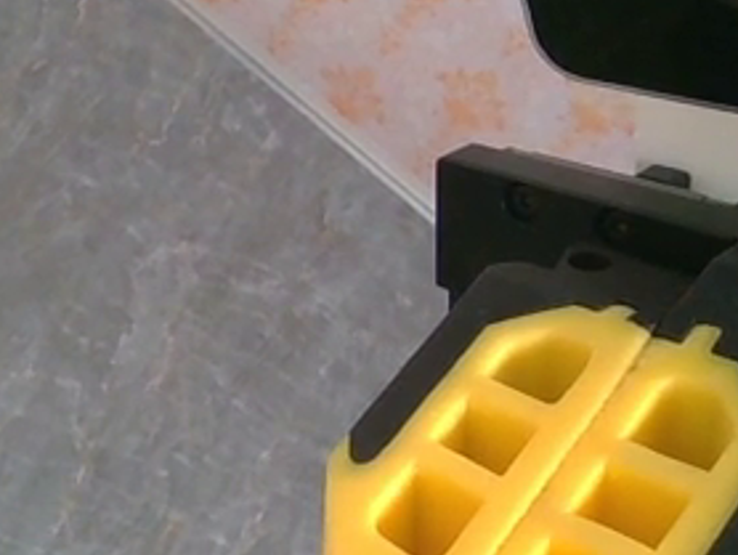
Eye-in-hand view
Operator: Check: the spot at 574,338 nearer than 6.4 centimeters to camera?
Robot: no
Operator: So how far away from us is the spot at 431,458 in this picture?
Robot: Close to 12.1 centimeters.
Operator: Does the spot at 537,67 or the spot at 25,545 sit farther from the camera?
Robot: The spot at 537,67 is farther.
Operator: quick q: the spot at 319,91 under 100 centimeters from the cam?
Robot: yes
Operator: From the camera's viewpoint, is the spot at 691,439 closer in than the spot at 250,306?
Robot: yes
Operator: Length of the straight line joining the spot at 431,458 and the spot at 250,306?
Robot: Somewhere around 47.0 centimeters.
